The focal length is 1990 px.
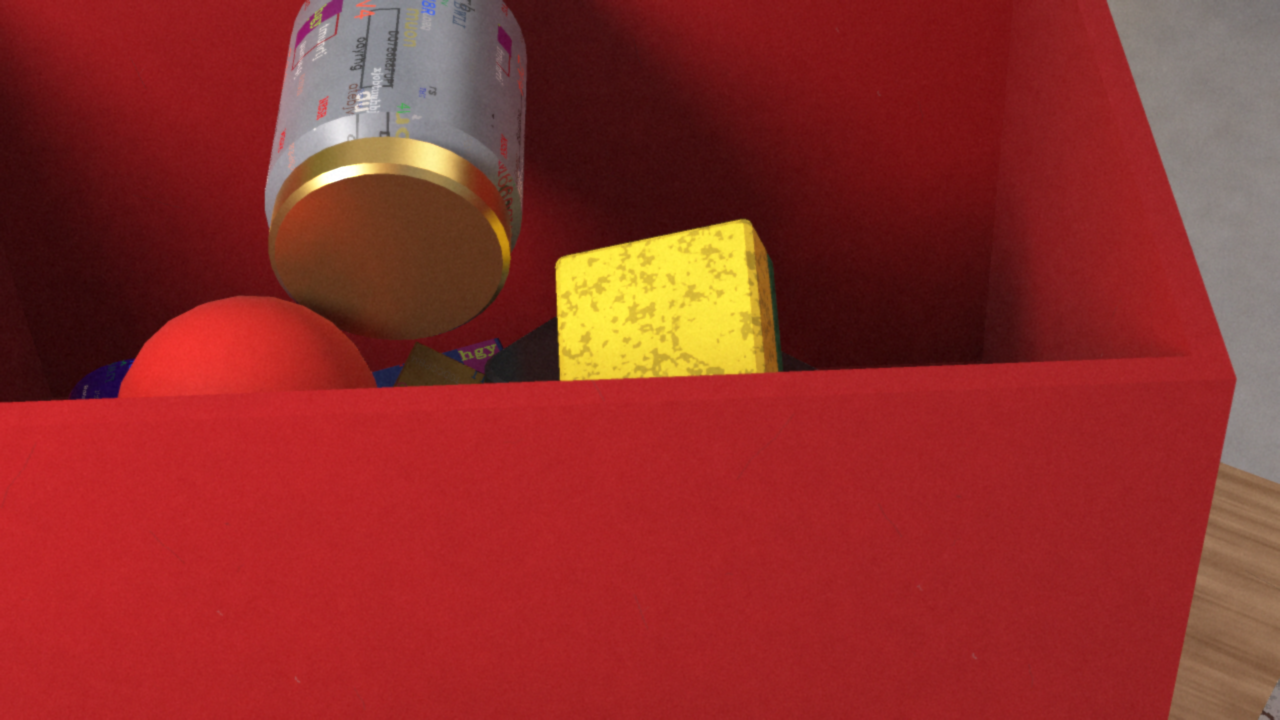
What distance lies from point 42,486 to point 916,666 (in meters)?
0.217

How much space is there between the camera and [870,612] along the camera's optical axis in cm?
48.8

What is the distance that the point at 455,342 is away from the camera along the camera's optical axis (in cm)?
76.3

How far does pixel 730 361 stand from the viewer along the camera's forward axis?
1.764 feet

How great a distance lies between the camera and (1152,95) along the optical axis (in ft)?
8.389

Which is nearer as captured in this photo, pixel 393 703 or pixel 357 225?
pixel 393 703

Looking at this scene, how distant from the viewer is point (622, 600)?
19.09 inches

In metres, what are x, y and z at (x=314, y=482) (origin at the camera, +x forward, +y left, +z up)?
(0.458, 0.075, -0.028)

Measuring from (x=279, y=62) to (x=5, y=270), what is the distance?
0.464 ft

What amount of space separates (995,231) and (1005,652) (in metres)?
0.258

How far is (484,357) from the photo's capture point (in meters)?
0.727

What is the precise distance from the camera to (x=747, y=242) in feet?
1.811

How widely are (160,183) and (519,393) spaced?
31.2 cm

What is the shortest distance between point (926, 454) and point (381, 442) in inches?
4.87

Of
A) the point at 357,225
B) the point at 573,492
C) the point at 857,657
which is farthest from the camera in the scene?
the point at 357,225

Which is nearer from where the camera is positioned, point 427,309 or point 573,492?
point 573,492

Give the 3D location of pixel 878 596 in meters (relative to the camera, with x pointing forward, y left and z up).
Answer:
(0.484, -0.058, -0.058)

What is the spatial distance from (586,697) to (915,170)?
0.908 feet

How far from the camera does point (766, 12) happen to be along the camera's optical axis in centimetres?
66.7

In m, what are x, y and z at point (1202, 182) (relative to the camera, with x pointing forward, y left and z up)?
(2.414, -0.683, 0.215)

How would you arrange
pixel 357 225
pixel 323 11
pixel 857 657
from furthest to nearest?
pixel 323 11
pixel 357 225
pixel 857 657

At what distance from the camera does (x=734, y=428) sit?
0.447m
